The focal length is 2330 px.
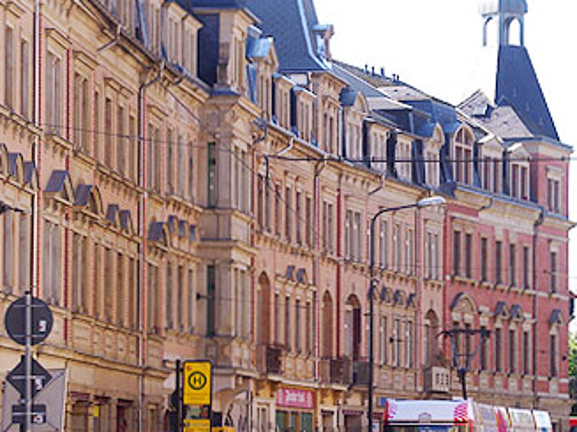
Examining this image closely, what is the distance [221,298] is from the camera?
6357 centimetres

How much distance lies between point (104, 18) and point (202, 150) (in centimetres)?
1318

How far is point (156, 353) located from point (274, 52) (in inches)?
607

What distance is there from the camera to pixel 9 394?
24925 mm

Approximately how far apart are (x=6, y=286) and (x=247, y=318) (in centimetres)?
2232

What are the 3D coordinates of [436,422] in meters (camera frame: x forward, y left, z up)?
(48.03, -3.06, -4.27)

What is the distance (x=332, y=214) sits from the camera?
78.3 m

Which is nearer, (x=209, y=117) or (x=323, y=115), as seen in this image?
(x=209, y=117)

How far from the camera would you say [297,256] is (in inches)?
2927

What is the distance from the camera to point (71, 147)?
1931 inches

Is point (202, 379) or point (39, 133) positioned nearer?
point (202, 379)

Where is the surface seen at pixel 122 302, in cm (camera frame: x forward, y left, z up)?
(5507, 391, -204)

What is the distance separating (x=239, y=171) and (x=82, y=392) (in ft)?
51.5

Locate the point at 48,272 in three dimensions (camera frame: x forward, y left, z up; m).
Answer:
(47.30, 4.85, -1.14)

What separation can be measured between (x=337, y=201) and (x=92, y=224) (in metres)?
28.2

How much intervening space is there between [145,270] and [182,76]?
5643 millimetres

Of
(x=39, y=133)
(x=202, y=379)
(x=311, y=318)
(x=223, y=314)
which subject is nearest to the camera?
(x=202, y=379)

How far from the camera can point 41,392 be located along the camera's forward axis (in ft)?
81.5

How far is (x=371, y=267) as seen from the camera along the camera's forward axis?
72.6 meters

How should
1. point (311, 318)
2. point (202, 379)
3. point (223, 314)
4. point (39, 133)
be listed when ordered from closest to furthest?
point (202, 379)
point (39, 133)
point (223, 314)
point (311, 318)

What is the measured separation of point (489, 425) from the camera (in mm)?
51386

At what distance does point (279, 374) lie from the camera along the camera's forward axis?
69466 millimetres

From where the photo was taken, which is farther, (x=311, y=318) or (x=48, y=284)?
(x=311, y=318)
